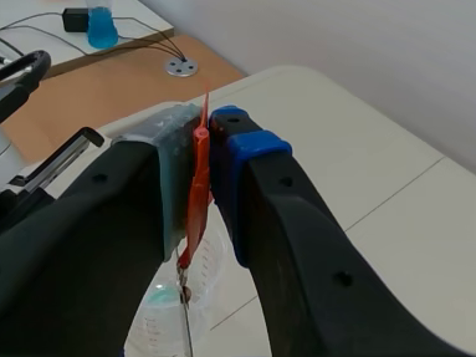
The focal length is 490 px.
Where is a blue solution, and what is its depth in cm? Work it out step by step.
Position in the image: (102, 32)
Opposite edges: (102, 6), (102, 49)
Span in pixels = 49 − 6 = 43 px
Physical span ≈ 9.7 cm
Distance = focal length × physical span / span in pixels = 490 × 9.7 / 43 = 110.5 cm
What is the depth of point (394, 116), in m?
0.834
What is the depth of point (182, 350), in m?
0.400
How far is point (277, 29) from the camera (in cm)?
97.7
